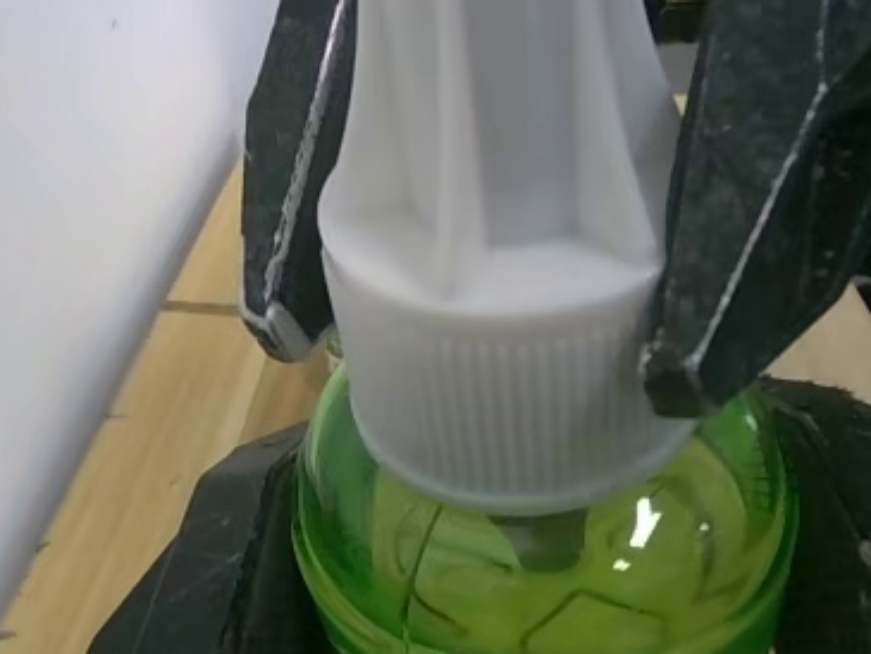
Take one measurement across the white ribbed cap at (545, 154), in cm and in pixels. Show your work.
True span ~ 2.2 cm
Edge pixels: (337, 164), (673, 149)
Span in the image = sqrt((673 - 337)**2 + (164 - 149)**2) = 336 px
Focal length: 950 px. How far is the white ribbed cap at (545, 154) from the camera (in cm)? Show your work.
Depth = focal length * true span / span in the image = 950 * 2.2 / 336 = 6.2 cm
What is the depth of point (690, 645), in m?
0.070
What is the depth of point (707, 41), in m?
0.063
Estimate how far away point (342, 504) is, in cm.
7.3
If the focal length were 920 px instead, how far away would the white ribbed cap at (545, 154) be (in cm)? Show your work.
Depth = focal length * true span / span in the image = 920 * 2.2 / 336 = 6.0 cm
